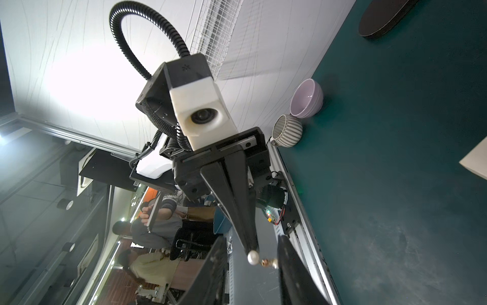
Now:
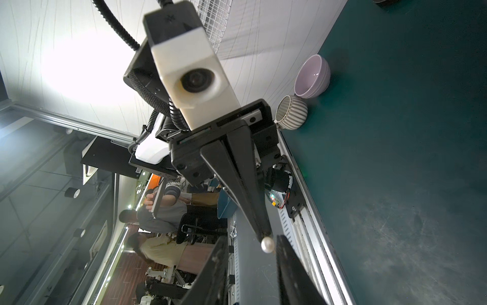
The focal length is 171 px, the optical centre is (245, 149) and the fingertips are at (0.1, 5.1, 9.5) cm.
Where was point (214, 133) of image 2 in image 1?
[214, 155]
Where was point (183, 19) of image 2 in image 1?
[196, 69]
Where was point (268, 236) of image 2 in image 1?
[254, 250]
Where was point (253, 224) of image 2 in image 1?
[242, 239]
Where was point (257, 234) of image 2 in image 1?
[245, 248]
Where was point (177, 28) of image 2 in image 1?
[191, 75]
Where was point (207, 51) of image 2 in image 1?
[214, 96]
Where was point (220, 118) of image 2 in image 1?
[219, 141]
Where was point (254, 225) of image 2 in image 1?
[242, 239]
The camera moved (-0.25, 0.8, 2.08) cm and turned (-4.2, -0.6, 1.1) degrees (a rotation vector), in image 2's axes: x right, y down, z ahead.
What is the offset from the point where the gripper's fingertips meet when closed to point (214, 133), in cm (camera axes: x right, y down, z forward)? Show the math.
Same point in image 1: (214, 155)
Lens distortion: small, but non-square pixels can throw off triangulation
Estimated depth ≈ 13.8 cm
Right of the camera = (x - centre x) × depth / focal length = (214 - 245) × 13.8 / 171 = -2.5 cm
Down from the camera = (y - centre y) × depth / focal length = (133 - 149) × 13.8 / 171 = -1.3 cm
From the fingertips = (right, down, depth) - fingertips = (-2.5, -1.3, 13.8) - (0.1, 5.1, 9.5) = (-2.6, -6.4, 4.3) cm
Between the fingers? no
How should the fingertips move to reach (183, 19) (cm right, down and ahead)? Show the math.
Same point in image 1: (196, 69)
Lens distortion: small
Without the rotation = (196, 69) rotated by (4.2, 0.6, -1.1) degrees = (194, 54)
Parallax in y = 54 - 19 = 35 px
Pixels from centre = 54 - 149 = -95 px
Depth = (focal length × move down - pixels from centre × move ahead) / parallax = (171 × 0.8 - (-95) × 2.08) / 35 = (136.8 - (-197.6)) / 35 = 334.4 / 35 = 9.6 cm
Right of the camera ≈ -3.5 cm
Down from the camera ≈ -6.8 cm
From the fingertips = (right, down, depth) - fingertips = (-3.5, -6.8, 9.6) - (0.1, 5.1, 9.5) = (-3.6, -11.9, 0.1) cm
Between the fingers? no
